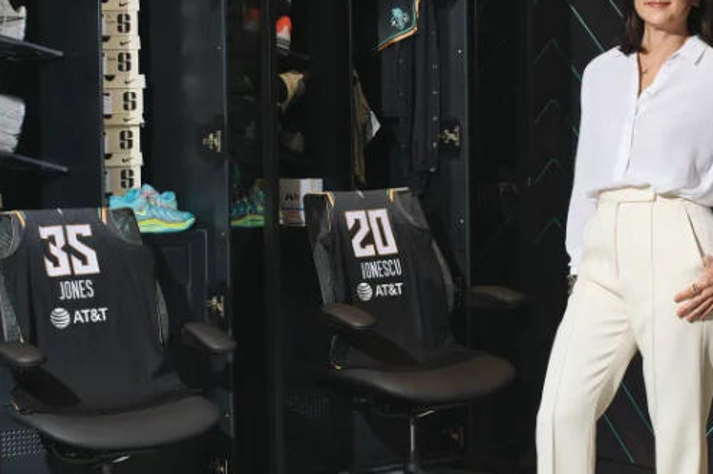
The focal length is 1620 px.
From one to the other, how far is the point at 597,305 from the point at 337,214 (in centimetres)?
158

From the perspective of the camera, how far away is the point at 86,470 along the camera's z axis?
4.99 metres

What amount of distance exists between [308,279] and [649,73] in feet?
6.22

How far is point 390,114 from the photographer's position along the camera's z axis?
5.50 metres

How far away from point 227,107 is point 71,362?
35.4 inches

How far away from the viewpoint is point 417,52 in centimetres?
543

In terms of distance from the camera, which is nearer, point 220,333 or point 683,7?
point 683,7

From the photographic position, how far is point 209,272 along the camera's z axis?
5.10 metres

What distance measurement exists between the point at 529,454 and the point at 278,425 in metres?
1.20

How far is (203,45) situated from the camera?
5023mm

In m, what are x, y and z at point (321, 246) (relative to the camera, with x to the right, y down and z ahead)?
(-0.11, 0.03, 5.13)

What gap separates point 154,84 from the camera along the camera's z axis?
5249 mm

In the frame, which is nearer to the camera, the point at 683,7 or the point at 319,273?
the point at 683,7

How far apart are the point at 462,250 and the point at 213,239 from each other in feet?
2.87

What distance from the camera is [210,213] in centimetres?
507

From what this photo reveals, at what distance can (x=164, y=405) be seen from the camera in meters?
4.61

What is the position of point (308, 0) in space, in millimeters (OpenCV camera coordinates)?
(-164, -807, 5534)

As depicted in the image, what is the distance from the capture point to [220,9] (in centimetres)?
492

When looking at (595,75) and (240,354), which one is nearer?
(595,75)

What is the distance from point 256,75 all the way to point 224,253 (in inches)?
22.0

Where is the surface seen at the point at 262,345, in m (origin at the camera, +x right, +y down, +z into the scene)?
(-0.30, 0.34, 5.16)
